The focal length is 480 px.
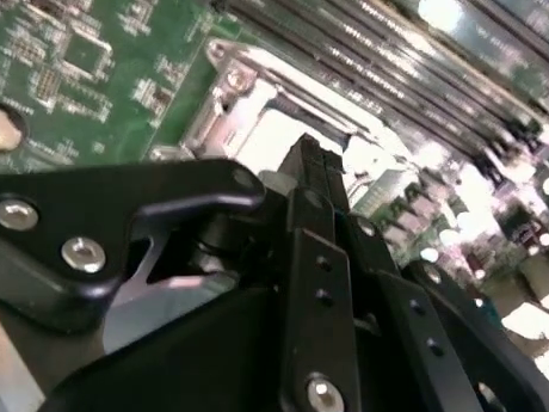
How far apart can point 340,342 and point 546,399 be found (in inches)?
1.74

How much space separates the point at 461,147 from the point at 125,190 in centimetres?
16.5

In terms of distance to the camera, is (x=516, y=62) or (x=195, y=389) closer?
(x=195, y=389)

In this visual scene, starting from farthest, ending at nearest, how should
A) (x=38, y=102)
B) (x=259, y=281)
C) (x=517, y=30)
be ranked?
(x=38, y=102) > (x=517, y=30) > (x=259, y=281)

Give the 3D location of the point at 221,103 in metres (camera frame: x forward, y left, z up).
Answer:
(0.194, 0.022, 0.042)

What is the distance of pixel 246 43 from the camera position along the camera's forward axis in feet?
0.609

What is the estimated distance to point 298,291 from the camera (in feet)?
0.265

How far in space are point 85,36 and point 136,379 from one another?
6.39 inches

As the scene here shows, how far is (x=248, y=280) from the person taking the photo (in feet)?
0.346

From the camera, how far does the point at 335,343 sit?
0.241 feet

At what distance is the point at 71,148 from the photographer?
213mm

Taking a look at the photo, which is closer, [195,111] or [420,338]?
[420,338]

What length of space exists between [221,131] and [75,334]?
0.139 metres

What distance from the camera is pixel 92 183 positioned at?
0.284 ft

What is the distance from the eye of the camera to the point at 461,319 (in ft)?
0.341

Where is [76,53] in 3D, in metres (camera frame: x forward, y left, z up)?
(0.188, 0.079, 0.061)

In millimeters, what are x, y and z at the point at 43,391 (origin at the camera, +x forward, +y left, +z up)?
(62, 30, -24)

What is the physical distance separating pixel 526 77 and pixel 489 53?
21 mm

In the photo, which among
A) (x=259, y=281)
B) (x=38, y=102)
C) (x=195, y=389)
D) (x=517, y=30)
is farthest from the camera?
(x=38, y=102)

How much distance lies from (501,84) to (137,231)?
16.8cm

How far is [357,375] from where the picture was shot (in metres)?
0.069

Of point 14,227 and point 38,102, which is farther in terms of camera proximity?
point 38,102

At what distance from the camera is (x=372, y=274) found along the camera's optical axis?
10.1 centimetres
